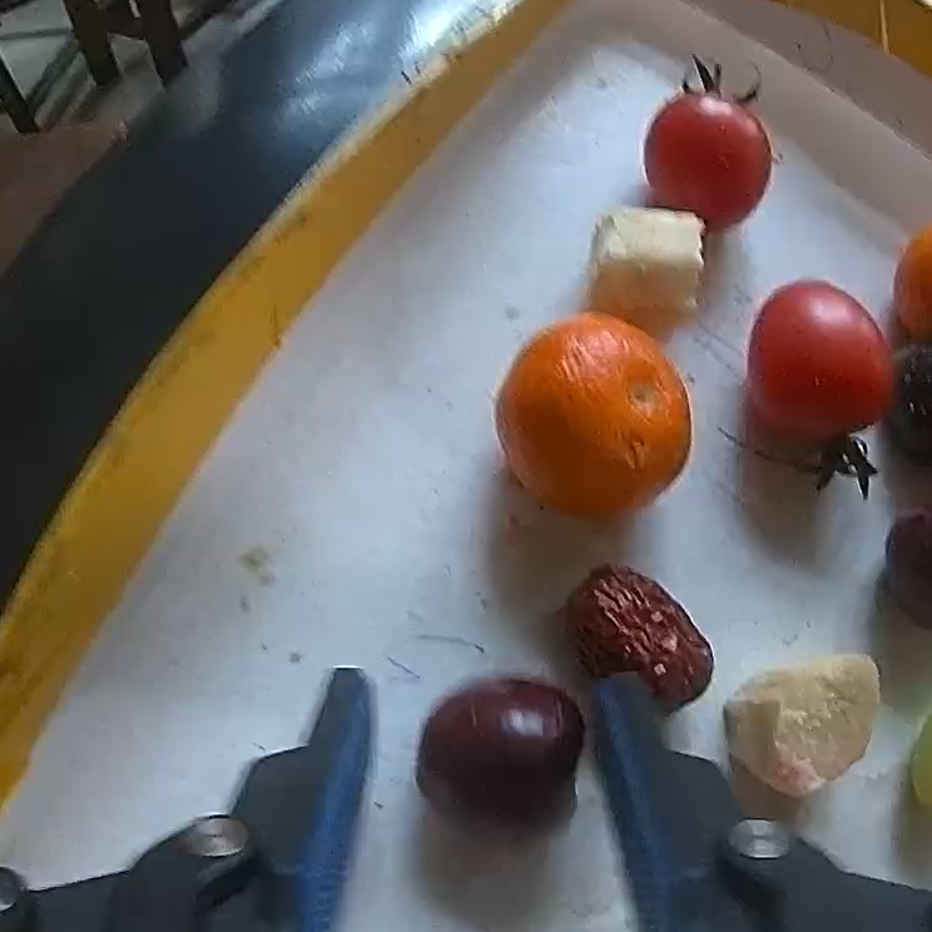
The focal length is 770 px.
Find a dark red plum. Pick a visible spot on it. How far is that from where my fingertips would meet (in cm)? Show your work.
Where the fingertips would meet: pixel (479, 713), depth ≈ 13.1 cm
Dark red plum: pixel (500, 748), depth ≈ 11.7 cm
Ahead = object depth − fingertip depth = 11.7 − 13.1 = -1.4 cm
Right of the fingertips ≈ 0.3 cm
Down from the fingertips ≈ 0.2 cm
Straight-line distance = √(ahead² + right² + down²) = √((-1.4)² + 0.3² + 0.2²) = 1.4 cm
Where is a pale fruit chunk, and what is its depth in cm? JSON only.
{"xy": [801, 719], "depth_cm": 12.7}
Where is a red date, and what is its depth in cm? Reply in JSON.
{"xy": [638, 638], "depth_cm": 12.9}
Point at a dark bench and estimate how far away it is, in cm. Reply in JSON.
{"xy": [90, 222], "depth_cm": 16.8}
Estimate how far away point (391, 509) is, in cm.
14.6
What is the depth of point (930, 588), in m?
0.137
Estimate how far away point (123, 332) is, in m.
0.159
